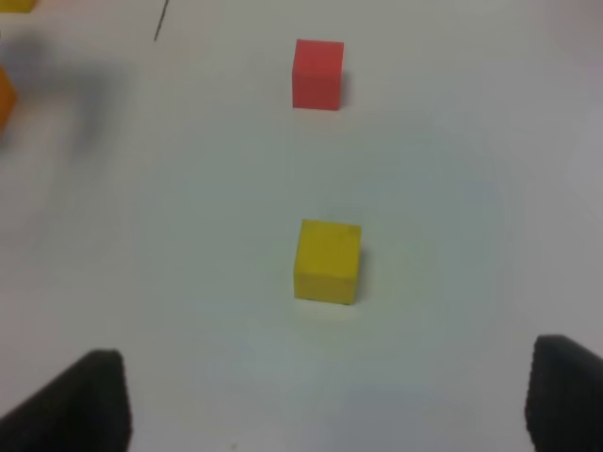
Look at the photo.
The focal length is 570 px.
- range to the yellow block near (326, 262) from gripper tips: 241 mm.
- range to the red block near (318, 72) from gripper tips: 380 mm.
